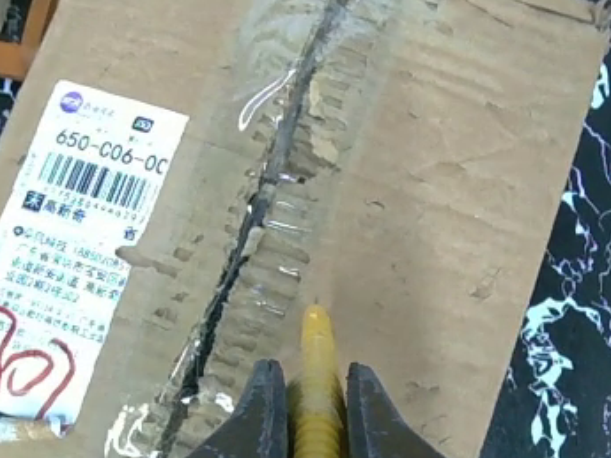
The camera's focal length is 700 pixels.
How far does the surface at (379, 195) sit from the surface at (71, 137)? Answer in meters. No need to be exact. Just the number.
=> 0.11
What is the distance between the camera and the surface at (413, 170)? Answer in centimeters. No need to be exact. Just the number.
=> 23
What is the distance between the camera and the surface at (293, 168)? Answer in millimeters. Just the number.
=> 229
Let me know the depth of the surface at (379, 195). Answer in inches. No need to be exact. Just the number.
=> 9
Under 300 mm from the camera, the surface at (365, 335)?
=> Yes.
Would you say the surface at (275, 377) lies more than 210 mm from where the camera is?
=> No.
